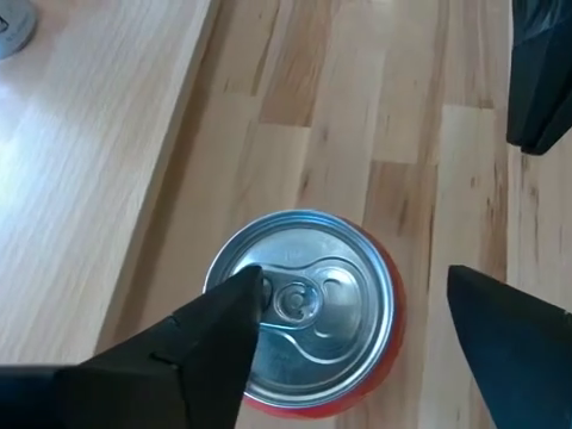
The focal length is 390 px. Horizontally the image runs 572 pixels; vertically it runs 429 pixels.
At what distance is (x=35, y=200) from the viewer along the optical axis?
22.5 centimetres

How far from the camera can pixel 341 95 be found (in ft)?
0.90

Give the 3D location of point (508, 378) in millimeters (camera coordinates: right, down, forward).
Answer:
(45, 33, 74)

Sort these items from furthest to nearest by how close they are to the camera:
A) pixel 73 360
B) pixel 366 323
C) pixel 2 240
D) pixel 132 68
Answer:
1. pixel 132 68
2. pixel 2 240
3. pixel 73 360
4. pixel 366 323

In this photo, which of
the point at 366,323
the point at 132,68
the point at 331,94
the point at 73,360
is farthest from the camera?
the point at 331,94

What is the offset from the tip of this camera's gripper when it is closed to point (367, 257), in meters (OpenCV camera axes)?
(0.003, -0.008, 0.000)

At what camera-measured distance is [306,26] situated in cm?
30.0

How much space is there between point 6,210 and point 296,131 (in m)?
0.17

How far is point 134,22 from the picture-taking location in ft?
0.86

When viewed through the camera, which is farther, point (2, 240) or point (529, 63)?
point (2, 240)

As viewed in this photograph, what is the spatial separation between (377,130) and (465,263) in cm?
10.5

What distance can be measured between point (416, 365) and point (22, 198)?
0.776 feet

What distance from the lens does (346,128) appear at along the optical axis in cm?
26.3

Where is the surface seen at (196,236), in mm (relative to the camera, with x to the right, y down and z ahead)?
(-56, 14, 253)

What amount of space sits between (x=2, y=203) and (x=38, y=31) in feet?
0.40

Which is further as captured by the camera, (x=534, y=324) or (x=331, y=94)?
(x=331, y=94)

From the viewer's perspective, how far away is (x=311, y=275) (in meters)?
0.11

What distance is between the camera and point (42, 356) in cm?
19.4

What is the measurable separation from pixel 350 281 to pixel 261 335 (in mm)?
29

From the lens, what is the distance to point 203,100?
0.948 feet

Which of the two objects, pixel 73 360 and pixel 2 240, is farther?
pixel 2 240

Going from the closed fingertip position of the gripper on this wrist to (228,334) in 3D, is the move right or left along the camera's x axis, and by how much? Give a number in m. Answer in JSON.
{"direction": "left", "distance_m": 0.032}

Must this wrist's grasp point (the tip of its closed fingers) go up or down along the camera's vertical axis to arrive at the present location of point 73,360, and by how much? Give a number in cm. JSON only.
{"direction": "down", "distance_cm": 4.9}

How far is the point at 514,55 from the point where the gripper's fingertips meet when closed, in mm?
101

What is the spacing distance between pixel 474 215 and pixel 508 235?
23 mm

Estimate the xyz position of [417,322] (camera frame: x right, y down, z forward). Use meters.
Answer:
(0.075, 0.061, 0.213)

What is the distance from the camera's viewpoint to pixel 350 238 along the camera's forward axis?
11.1 cm
